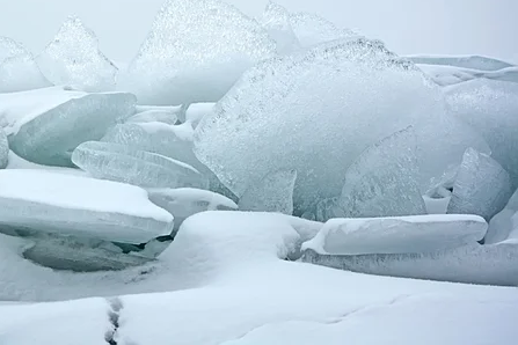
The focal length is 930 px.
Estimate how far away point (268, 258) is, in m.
3.062
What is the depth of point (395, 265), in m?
3.030
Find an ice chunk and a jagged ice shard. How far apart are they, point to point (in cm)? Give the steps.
Ice chunk: at (49, 203), depth: about 291.6 cm
Jagged ice shard: at (313, 117), depth: about 366.7 cm
Gap in the image plane: about 98.5 cm
Depth gap = 366.7 - 291.6 = 75.1 cm
Distance = sqrt(gap in the image plane^2 + depth gap^2) = sqrt(98.5^2 + 75.1^2) = 123.9 cm
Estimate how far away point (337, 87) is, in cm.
365.8
